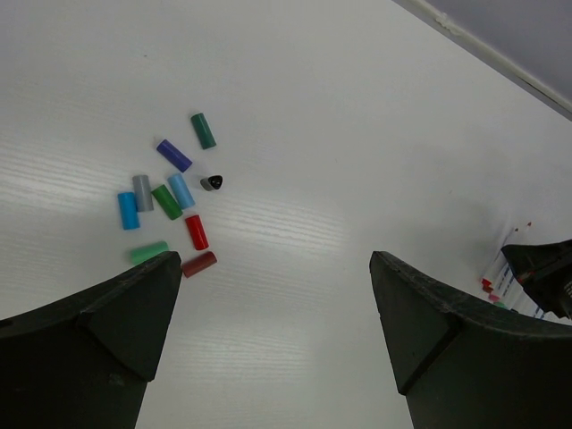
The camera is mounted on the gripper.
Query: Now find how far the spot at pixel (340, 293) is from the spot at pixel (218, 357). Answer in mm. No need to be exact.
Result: 143 millimetres
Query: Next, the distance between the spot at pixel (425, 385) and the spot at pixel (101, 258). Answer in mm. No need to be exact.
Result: 265 millimetres
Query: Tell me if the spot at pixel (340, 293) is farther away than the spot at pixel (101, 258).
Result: yes
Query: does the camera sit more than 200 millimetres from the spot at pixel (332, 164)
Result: yes
